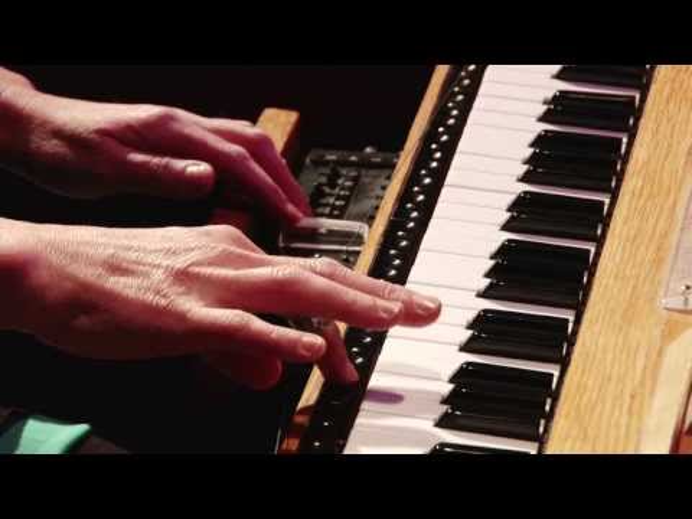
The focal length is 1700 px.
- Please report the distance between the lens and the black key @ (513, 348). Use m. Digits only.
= 0.879
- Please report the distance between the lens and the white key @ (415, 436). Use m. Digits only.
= 0.850
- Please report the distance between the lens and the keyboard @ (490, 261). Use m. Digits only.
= 0.935
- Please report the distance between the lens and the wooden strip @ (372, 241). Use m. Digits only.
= 0.967
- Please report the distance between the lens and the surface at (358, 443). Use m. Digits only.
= 0.854
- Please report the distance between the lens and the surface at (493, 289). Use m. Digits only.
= 0.915
